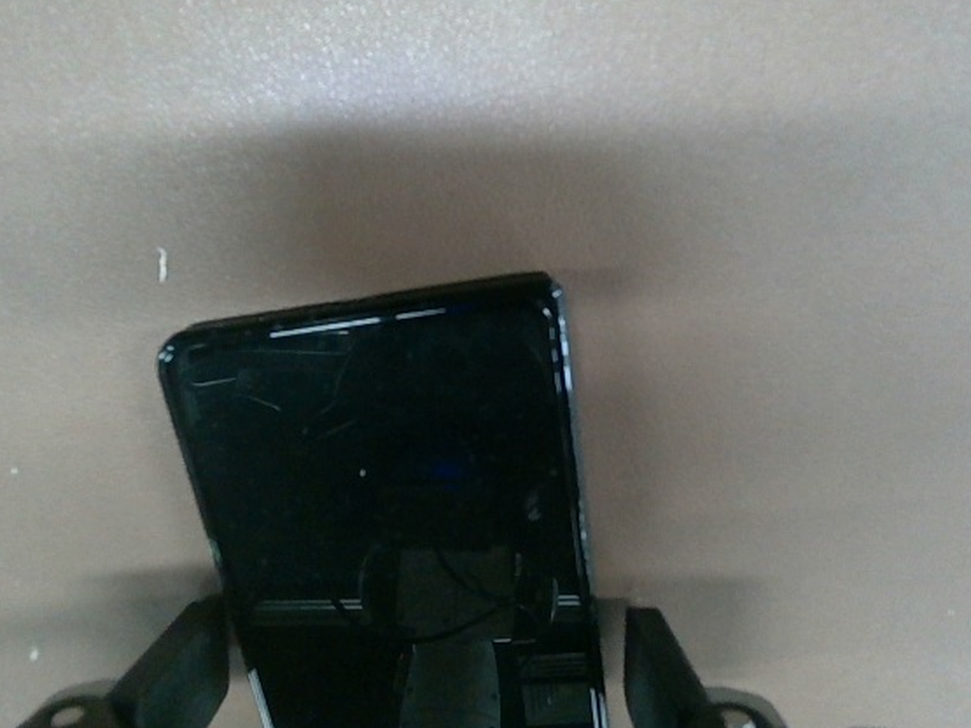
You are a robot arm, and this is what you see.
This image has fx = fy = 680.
Operator: Would you say the end effector should go up or down, in its camera view, to point directly at the phone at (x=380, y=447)?
Robot: up
